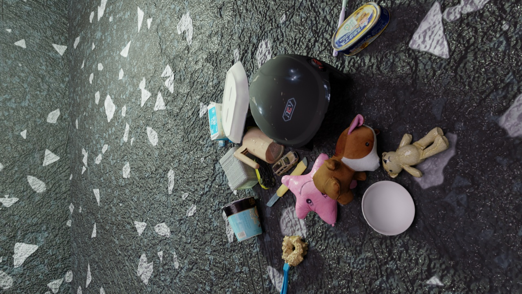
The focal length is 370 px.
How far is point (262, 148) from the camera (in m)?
1.08
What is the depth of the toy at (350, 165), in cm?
86.3
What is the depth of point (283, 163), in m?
1.08
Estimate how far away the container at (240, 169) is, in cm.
119.2
